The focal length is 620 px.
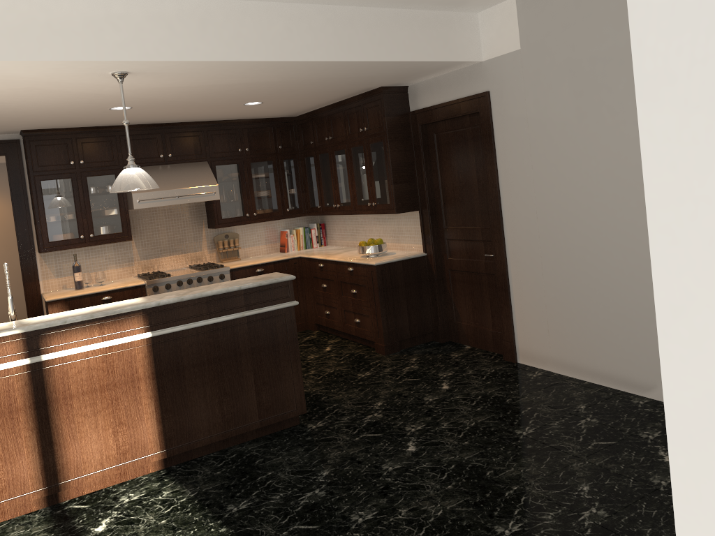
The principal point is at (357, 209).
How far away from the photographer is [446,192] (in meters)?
5.99

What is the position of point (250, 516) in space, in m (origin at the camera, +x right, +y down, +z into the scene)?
(-0.57, 1.63, 3.27)

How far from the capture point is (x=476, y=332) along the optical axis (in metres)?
5.83

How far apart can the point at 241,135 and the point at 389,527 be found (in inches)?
205

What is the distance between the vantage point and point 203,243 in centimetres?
740

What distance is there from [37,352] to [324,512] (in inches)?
73.5

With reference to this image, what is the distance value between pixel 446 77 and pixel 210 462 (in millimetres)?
3740

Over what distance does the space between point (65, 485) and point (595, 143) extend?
4053 mm

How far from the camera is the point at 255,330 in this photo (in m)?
4.24

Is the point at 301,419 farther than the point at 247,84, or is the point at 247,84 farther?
the point at 247,84

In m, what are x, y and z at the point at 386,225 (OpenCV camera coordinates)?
(0.32, 0.17, 6.80)

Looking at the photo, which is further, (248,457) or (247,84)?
(247,84)

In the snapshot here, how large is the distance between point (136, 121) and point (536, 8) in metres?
4.18

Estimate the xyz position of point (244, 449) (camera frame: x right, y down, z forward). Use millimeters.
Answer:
(-756, 1610, 4133)

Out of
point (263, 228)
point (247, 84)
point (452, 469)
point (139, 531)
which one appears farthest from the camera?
point (263, 228)

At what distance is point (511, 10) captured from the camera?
488 cm

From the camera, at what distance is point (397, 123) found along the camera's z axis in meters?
6.10

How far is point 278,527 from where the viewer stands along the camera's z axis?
10.3ft

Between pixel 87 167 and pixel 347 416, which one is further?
pixel 87 167

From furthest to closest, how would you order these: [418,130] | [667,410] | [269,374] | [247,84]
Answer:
[418,130] > [247,84] > [269,374] > [667,410]

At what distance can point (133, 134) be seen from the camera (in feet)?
22.1

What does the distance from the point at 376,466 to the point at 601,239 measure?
2.22m

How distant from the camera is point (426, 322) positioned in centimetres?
623
